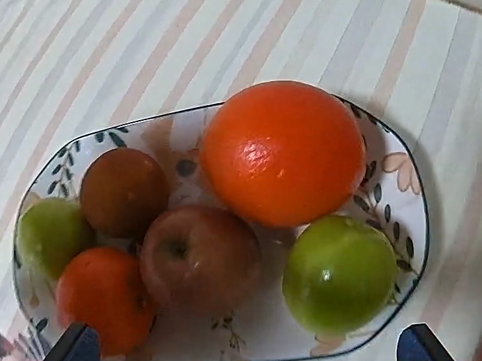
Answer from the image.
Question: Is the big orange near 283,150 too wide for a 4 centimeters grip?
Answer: Yes

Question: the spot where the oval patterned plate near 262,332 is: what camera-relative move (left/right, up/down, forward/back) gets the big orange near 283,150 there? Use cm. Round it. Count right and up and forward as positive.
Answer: (-1, -10, +5)

